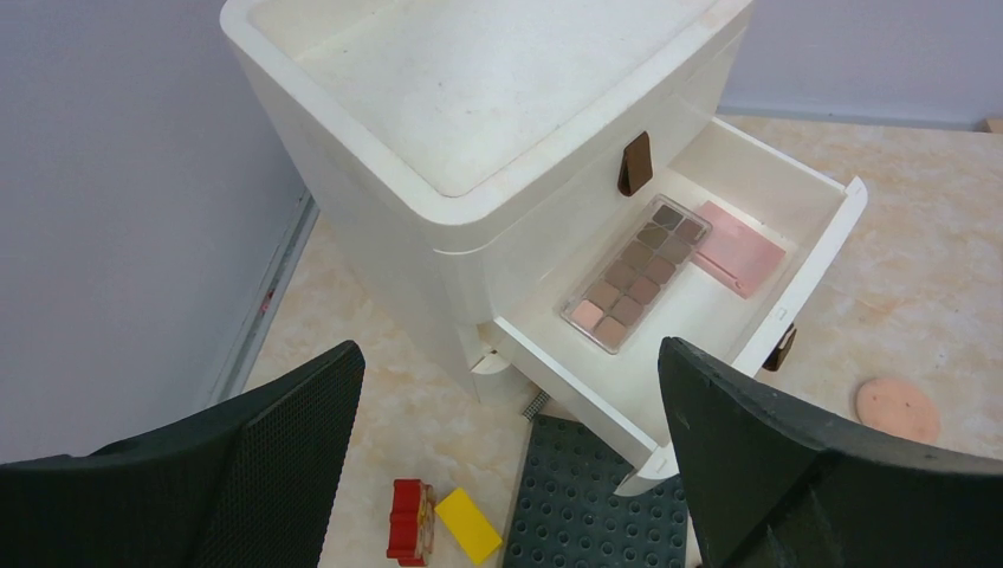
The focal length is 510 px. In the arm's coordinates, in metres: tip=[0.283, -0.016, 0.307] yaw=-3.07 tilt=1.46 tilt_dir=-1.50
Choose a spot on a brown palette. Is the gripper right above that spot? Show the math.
Brown palette: at (627, 275)
Spot straight below the gripper: (521, 517)
Error right in the picture: about 0.082 m
Error up in the picture: about 0.155 m
Picture right, in the arm's axes = (cos(yaw), sin(yaw)) = (cos(-3.07), sin(-3.07)) = (-0.997, -0.072)
Picture up, in the arm's axes = (-sin(yaw), cos(yaw)) = (0.072, -0.997)
Move = error right * picture right + error up * picture up = 0.082 * (-0.997, -0.072) + 0.155 * (0.072, -0.997) = (-0.071, -0.160) m
New position = tip + move = (0.283, -0.016) + (-0.071, -0.160) = (0.212, -0.176) m
Length of the move = sqrt((-0.071)^2 + (-0.160)^2) = 0.175 m
Lined up (within 0.02 m)? 0.175 >= 0.02, so no
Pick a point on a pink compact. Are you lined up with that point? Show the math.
Pink compact: at (737, 246)
Spot straight below the gripper: (521, 517)
Error right in the picture: about 0.171 m
Error up in the picture: about 0.179 m
Picture right, in the arm's axes = (cos(yaw), sin(yaw)) = (cos(-3.07), sin(-3.07)) = (-0.997, -0.072)
Picture up, in the arm's axes = (-sin(yaw), cos(yaw)) = (0.072, -0.997)
Move = error right * picture right + error up * picture up = 0.171 * (-0.997, -0.072) + 0.179 * (0.072, -0.997) = (-0.158, -0.191) m
New position = tip + move = (0.283, -0.016) + (-0.158, -0.191) = (0.125, -0.207) m
Length of the move = sqrt((-0.158)^2 + (-0.191)^2) = 0.248 m
Lined up (within 0.02 m)? 0.248 >= 0.02, so no
